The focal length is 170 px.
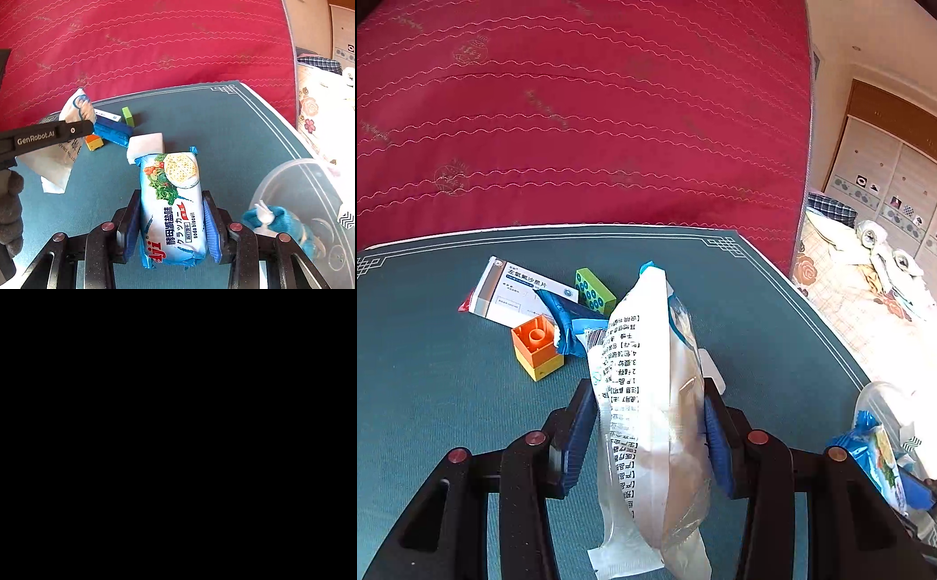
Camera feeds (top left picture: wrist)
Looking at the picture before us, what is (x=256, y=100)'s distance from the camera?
16.88 inches

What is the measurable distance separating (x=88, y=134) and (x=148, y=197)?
12.2 centimetres

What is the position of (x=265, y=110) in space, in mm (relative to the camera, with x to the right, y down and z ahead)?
(224, -88, 383)

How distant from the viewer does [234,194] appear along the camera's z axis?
214 millimetres

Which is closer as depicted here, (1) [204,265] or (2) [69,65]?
(1) [204,265]

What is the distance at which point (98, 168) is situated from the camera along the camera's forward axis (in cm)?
28.1

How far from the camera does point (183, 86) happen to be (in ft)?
1.79

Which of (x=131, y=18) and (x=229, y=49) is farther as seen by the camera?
(x=229, y=49)

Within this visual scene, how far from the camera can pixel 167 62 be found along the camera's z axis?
552 mm

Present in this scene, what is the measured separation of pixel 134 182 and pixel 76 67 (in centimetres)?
52.7

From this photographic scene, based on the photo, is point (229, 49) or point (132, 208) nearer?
point (132, 208)

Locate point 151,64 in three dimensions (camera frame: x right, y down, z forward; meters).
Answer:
(-0.089, -0.283, 0.548)

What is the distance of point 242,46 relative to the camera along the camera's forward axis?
554mm

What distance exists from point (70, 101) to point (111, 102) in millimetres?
351

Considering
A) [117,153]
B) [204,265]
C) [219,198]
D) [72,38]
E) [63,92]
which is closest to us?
[204,265]

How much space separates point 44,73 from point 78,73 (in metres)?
0.16

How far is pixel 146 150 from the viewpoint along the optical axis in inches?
10.62

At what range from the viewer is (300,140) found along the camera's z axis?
286mm

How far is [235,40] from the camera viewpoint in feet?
1.78

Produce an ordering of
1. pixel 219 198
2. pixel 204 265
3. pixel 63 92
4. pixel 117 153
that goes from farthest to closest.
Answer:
1. pixel 63 92
2. pixel 117 153
3. pixel 219 198
4. pixel 204 265

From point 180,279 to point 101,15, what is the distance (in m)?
0.73

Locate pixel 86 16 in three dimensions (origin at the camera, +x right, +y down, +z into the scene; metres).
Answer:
(-0.321, -0.471, 0.416)

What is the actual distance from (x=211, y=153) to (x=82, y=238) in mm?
243
